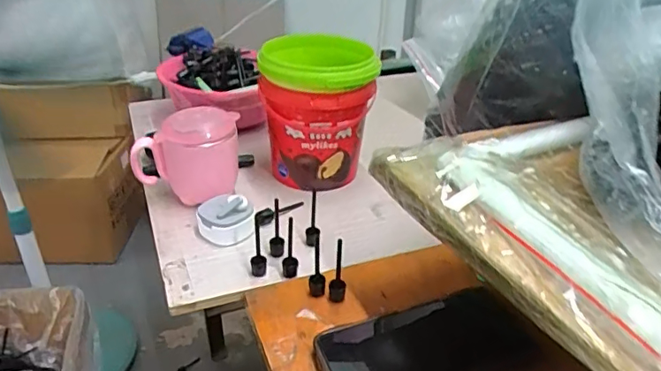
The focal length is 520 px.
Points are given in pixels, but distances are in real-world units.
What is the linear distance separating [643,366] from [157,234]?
438 mm

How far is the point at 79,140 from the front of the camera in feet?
5.243

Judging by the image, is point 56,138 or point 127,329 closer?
point 127,329

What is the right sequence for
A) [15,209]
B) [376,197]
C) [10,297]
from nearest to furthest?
1. [376,197]
2. [10,297]
3. [15,209]

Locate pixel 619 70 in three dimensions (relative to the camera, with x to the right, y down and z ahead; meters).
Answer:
(0.178, -0.071, 0.323)

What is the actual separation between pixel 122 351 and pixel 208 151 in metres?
0.980

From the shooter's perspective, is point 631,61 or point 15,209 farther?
point 15,209

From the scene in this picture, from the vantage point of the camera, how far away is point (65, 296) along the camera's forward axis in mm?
829

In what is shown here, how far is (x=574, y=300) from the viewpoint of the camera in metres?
0.264

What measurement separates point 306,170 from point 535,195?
30.8 centimetres

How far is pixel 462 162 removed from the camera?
1.204 feet

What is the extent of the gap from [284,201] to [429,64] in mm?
351

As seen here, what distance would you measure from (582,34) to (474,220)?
0.140 metres

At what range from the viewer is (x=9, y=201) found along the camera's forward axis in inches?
40.32

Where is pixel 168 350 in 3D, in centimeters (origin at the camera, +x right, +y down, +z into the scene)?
(-40.7, 41.3, 131.4)

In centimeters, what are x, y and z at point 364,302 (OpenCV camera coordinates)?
(3.0, 10.2, 45.4)

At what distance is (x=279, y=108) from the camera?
567mm

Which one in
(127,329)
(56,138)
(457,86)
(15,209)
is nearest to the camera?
(457,86)

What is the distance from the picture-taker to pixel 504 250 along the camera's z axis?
1.011 ft

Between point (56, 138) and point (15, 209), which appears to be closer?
point (15, 209)

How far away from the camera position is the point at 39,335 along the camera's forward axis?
0.842 meters

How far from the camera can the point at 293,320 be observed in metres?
0.440

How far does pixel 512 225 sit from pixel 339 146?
0.987 feet
